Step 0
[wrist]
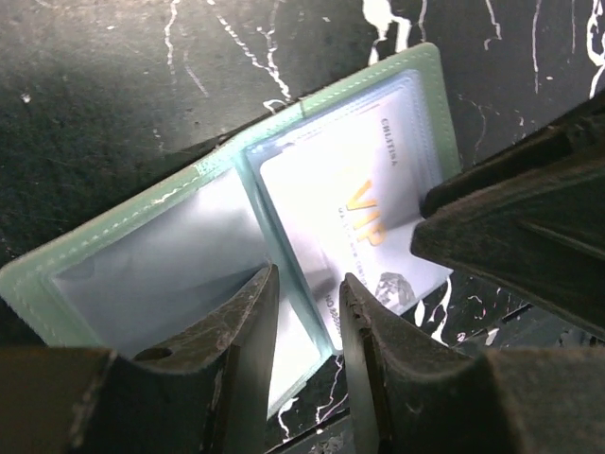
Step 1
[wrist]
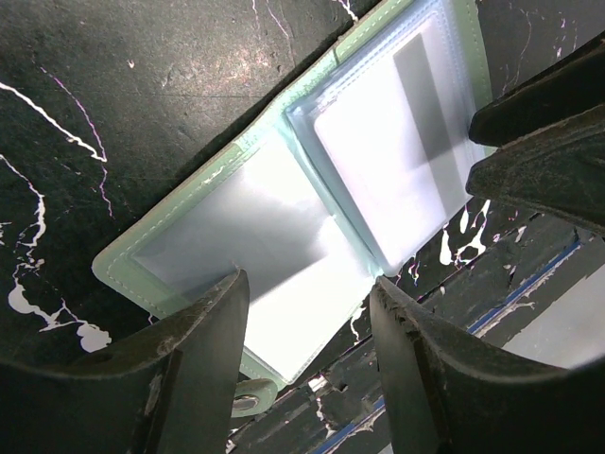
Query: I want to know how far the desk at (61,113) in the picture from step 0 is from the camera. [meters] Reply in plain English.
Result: I'd say 0.110 m.
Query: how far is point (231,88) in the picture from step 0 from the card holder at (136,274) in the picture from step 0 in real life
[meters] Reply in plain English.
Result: Estimated: 0.066 m.
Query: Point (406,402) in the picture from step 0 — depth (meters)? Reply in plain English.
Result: Somewhere near 0.048 m.
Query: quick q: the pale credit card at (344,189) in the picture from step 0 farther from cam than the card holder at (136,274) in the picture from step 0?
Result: yes
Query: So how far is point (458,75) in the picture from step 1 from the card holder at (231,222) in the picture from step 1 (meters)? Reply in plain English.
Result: Close to 0.102 m.
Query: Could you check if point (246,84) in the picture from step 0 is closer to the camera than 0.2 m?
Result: yes
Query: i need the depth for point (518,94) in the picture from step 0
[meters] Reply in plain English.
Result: Maybe 0.189 m.
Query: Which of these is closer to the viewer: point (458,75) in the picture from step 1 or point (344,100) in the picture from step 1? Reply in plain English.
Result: Point (344,100) in the picture from step 1, by the look of it.
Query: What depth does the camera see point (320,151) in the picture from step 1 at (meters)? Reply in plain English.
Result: I'd estimate 0.139 m.
